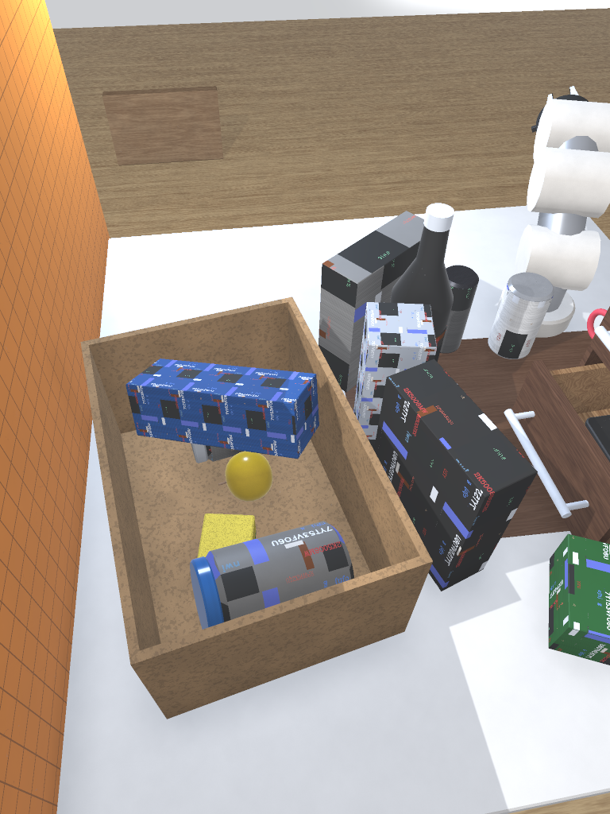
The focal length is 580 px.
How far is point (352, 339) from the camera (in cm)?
78.3
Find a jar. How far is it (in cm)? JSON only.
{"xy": [268, 571], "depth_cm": 54.9}
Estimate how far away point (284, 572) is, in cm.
55.2
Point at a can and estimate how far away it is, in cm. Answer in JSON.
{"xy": [520, 315], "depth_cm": 84.5}
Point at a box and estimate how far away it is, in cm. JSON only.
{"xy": [226, 406], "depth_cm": 60.7}
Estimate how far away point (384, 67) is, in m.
3.775
